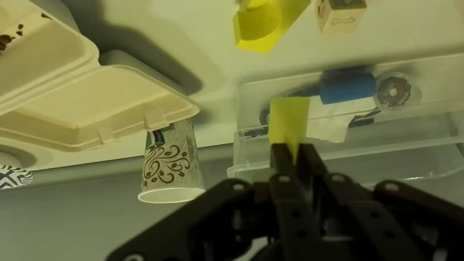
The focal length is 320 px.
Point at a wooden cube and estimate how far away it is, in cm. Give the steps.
Position in the image: (340, 1)
Endpoints: (315, 8), (366, 4)
Size in pixels = √((366 − 315)² + (8 − 4)²) = 51 px
True size ≈ 4.1 cm
Distance from the camera = focal length × true size ÷ size in pixels = 320 × 4.1 ÷ 51 = 25.7 cm
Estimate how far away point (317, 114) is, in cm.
42.3
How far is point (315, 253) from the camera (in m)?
0.078
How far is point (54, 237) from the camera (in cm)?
65.6
